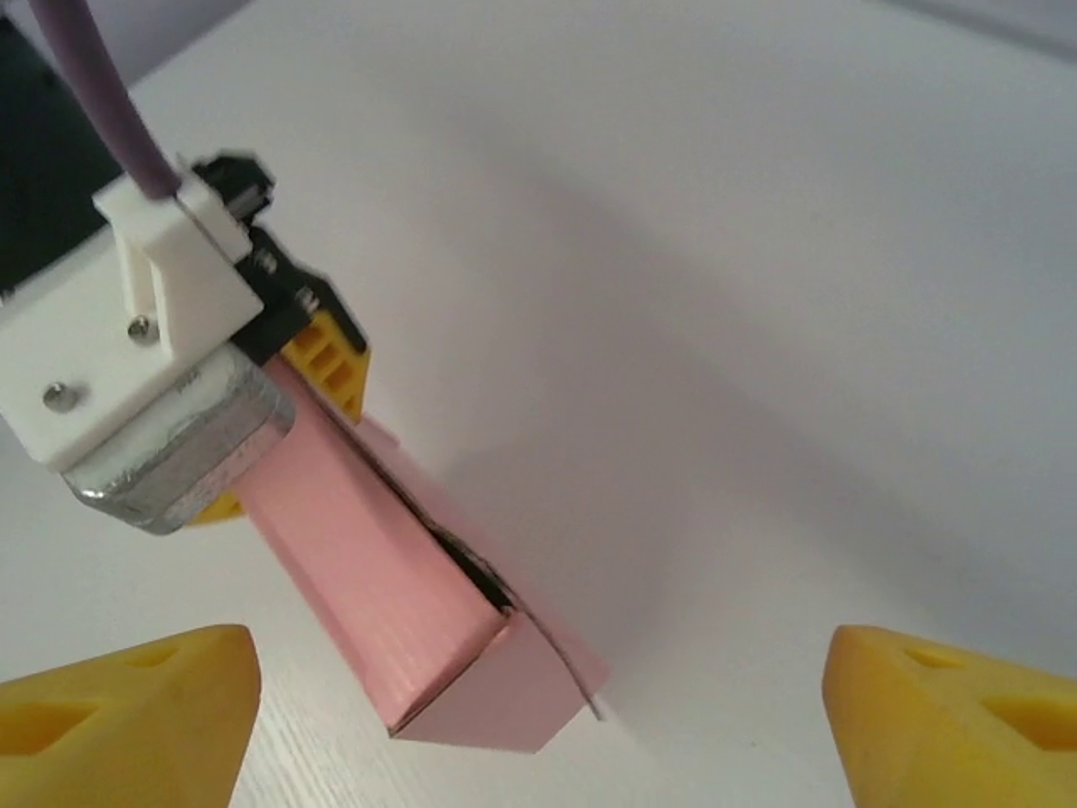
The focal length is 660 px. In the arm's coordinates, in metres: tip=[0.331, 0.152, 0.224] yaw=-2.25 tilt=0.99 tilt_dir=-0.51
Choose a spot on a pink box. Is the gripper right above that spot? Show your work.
Pink box: at (461, 672)
Going straight down, the gripper lands at: (675, 732)
Error right in the image: about -0.040 m
Error up in the image: about 0.007 m
Image right, in the arm's axes = (cos(yaw), sin(yaw)) = (cos(-2.25), sin(-2.25)) = (-0.628, -0.778)
Image up, in the arm's axes = (-sin(yaw), cos(yaw)) = (0.778, -0.628)
Move = error right * image right + error up * image up = -0.040 * (-0.628, -0.778) + 0.007 * (0.778, -0.628) = (0.031, 0.027) m
Goal = tip + move = (0.331, 0.152) + (0.031, 0.027) = (0.362, 0.179) m
Length of the move = sqrt(0.031^2 + 0.027^2) = 0.041 m
Lined up (within 0.02 m)? 0.041 >= 0.02, so no
